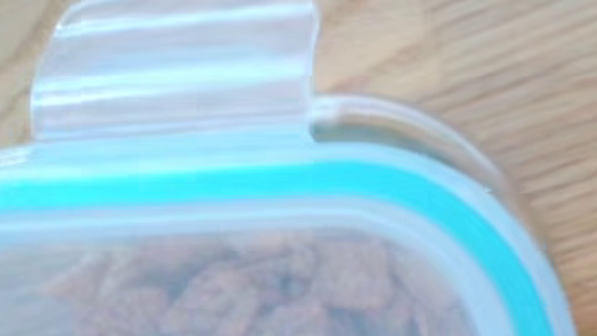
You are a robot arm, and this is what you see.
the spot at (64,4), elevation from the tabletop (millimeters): 0
